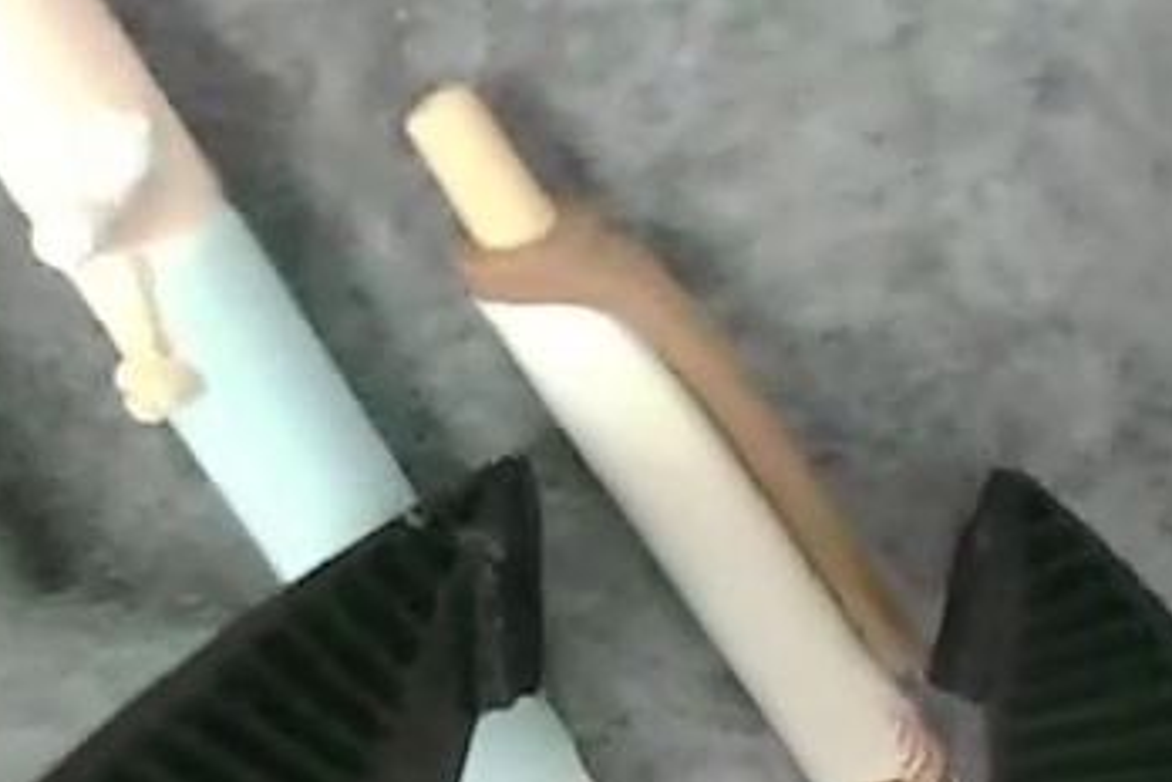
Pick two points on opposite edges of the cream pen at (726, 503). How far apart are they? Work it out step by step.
True size ≈ 1.4 cm
Opposite edges: (653, 555), (800, 453)
Size in the image = sqrt((800 - 653)^2 + (555 - 453)^2) = 179 px
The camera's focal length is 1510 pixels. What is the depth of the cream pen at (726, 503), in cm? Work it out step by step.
Distance from the camera = focal length * true size / size in the image = 1510 * 1.4 / 179 = 11.8 cm
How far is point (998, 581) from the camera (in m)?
0.116
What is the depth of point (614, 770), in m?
0.136
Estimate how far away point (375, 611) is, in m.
0.110
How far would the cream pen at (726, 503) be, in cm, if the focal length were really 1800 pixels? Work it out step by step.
Distance from the camera = focal length * true size / size in the image = 1800 * 1.4 / 179 = 14.1 cm
